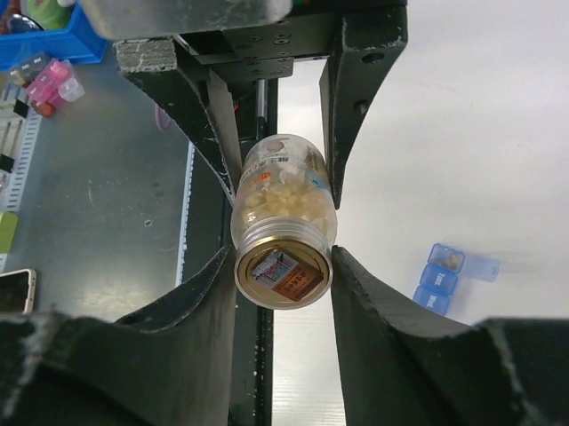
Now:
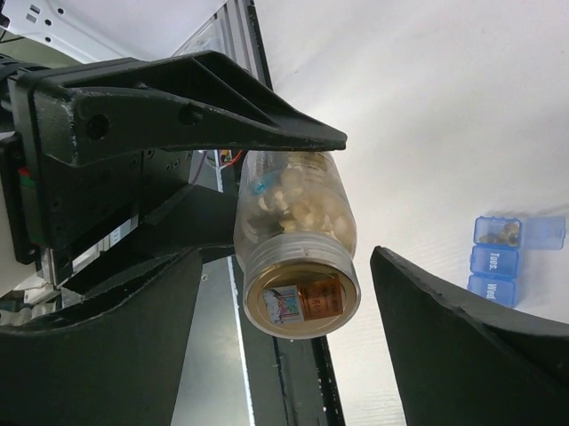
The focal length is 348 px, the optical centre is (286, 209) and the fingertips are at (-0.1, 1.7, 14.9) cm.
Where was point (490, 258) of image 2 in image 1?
[437, 276]
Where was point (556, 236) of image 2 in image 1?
[490, 272]
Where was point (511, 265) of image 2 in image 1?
[450, 285]
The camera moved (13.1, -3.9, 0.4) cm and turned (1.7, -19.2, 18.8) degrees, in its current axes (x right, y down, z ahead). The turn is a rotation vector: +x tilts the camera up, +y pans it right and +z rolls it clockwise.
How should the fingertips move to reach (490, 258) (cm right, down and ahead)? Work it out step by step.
In image 1: (437, 276)
Lens distortion: small
Without the rotation = (437, 276) rotated by (-1.7, 19.2, -18.8) degrees = (627, 217)
Shift in x = 627 - 490 = 137 px
Pixels from centre = 627 - 286 = 341 px
Depth = (focal length · move right - pixels from centre · move ahead) / shift = (348 · 13.1 - 341 · 0.4) / 137 = (4558.8 - 136.4) / 137 = 4422.4 / 137 = 32.3 cm
Right of the camera ≈ 19.3 cm
Down from the camera ≈ 4.7 cm
From the fingertips = (right, down, depth) - fingertips = (19.3, 4.7, 32.3) - (-0.1, 1.7, 14.9) = (19.4, 3.0, 17.4) cm
Is that point where the fingertips would close? no
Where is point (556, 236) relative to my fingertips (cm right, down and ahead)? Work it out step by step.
In image 1: (490, 272)
Lens distortion: small
Without the rotation = (490, 272) rotated by (-1.7, 19.2, -18.8) degrees = (711, 189)
Shift in x = 711 - 556 = 155 px
Pixels from centre = 711 - 286 = 425 px
Depth = (focal length · move right - pixels from centre · move ahead) / shift = (348 · 13.1 - 425 · 0.4) / 155 = (4558.8 - 170) / 155 = 4388.8 / 155 = 28.3 cm
Right of the camera ≈ 22.4 cm
Down from the camera ≈ 2.3 cm
From the fingertips = (right, down, depth) - fingertips = (22.4, 2.3, 28.3) - (-0.1, 1.7, 14.9) = (22.5, 0.6, 13.4) cm
Is that point where the fingertips would close? no
